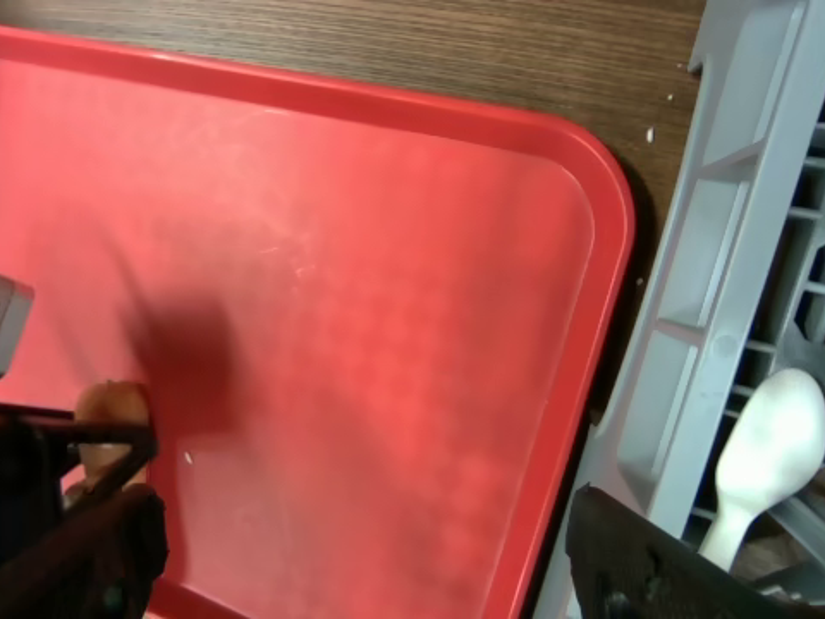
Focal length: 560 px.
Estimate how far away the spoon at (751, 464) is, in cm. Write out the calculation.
Real size ≈ 2.7 cm
Edges: (724, 450), (799, 488)
Size in pixels = √((799 - 724)² + (488 - 450)²) = 84 px
Depth = focal length × real size / size in pixels = 560 × 2.7 / 84 = 18.0 cm
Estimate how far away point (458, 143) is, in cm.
25.7
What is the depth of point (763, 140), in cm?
14.1
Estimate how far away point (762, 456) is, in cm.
18.2
